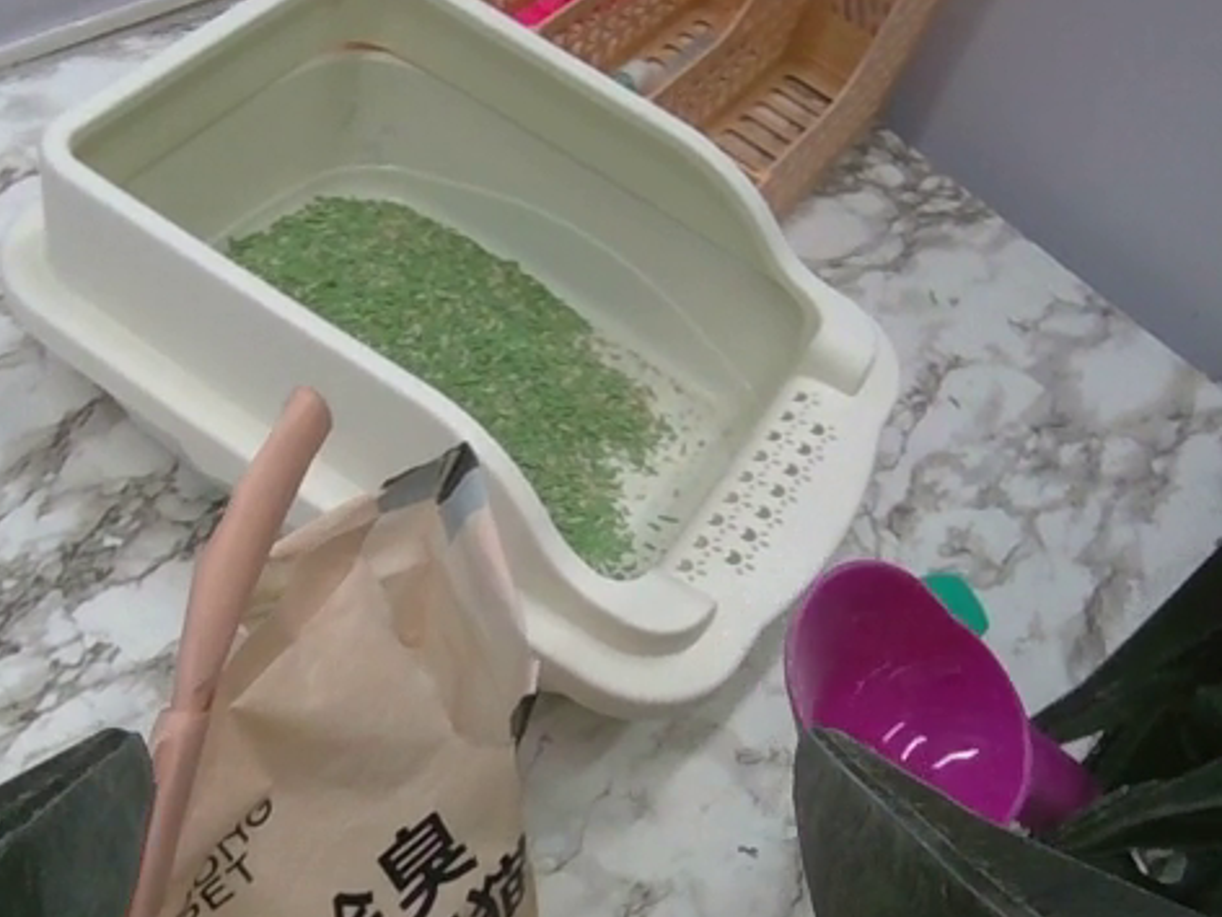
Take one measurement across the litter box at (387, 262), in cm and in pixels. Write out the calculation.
True size ≈ 37.3 cm
Opposite edges: (113, 91), (835, 543)
Size in the image = sqrt((835 - 113)^2 + (543 - 91)^2) = 852 px
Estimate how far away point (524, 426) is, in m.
0.601
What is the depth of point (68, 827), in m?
0.121
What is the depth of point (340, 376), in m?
0.437
